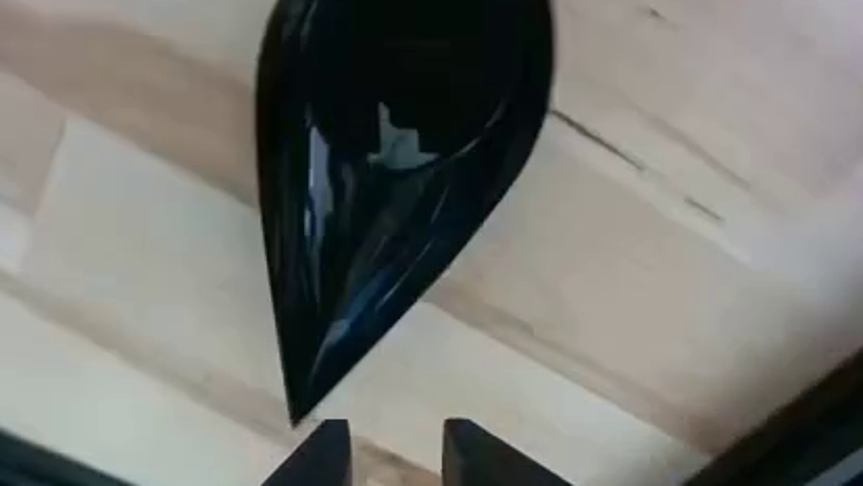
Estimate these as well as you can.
Operator: you're the gripper. is the teardrop plate @ column 392, row 147 less than 30 mm from your fingertips?
[1] Yes [2] No
Robot: [2] No
